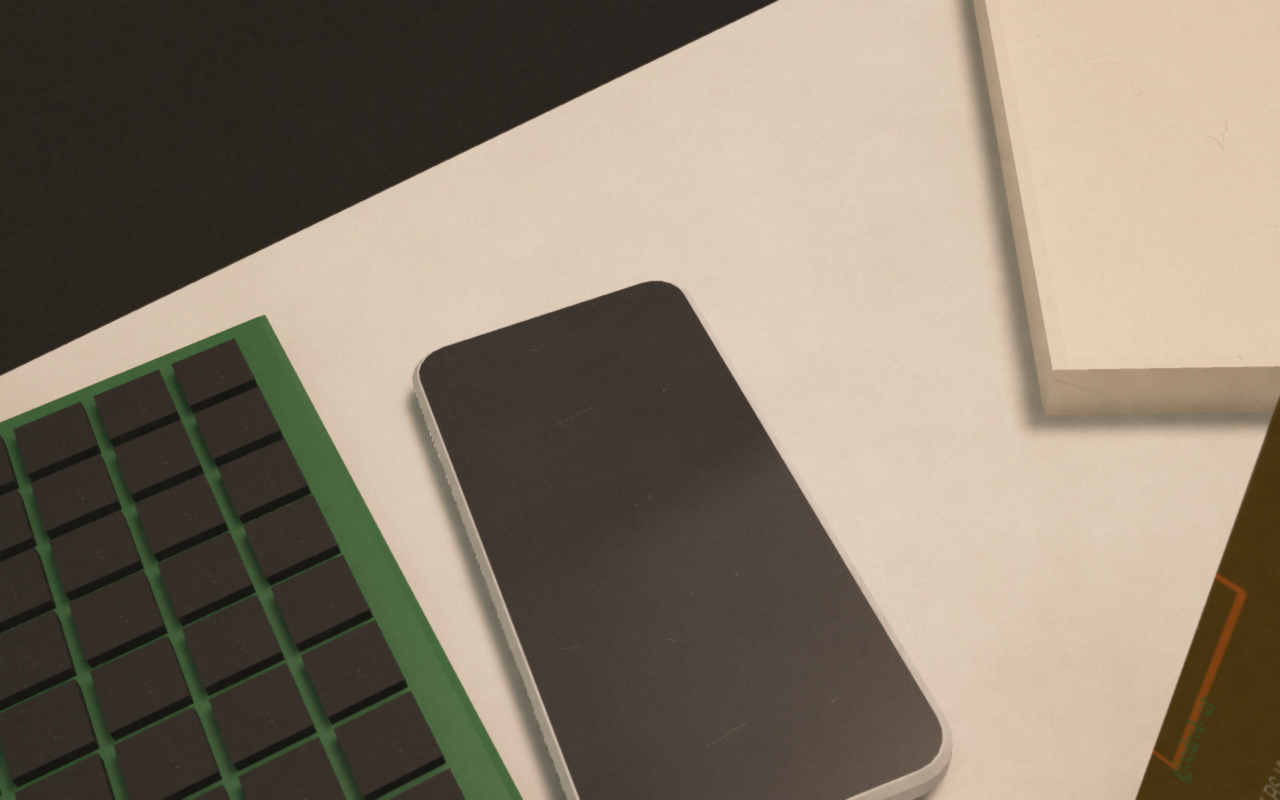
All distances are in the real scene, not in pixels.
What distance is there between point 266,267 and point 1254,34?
0.950ft

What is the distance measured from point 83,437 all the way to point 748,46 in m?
0.228

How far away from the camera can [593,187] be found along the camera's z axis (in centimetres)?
40.0

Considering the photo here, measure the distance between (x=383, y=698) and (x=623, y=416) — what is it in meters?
0.088

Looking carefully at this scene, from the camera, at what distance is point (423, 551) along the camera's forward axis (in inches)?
12.55

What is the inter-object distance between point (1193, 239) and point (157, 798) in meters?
0.273

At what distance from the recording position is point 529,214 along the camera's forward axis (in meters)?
0.394

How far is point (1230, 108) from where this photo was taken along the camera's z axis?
1.291 feet

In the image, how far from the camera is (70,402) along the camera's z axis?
0.340 m

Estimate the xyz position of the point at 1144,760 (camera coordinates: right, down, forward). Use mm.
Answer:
(95, 68, 270)

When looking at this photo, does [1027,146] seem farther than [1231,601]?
Yes

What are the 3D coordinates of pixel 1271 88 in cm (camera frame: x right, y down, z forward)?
(17.6, -8.7, 39.8)

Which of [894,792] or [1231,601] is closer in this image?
[1231,601]

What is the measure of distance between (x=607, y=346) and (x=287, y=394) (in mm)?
76

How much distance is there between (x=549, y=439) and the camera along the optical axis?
327 mm

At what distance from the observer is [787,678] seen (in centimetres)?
28.0

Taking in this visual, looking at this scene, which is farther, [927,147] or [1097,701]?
[927,147]

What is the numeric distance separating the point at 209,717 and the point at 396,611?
41 millimetres

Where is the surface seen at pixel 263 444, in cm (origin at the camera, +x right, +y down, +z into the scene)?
(-8.5, 1.0, 32.5)

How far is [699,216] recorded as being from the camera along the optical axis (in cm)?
38.7

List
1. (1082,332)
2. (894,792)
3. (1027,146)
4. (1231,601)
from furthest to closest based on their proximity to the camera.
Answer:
(1027,146)
(1082,332)
(894,792)
(1231,601)

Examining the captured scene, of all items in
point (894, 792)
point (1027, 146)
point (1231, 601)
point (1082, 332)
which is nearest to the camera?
point (1231, 601)

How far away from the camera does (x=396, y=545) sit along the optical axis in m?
0.321
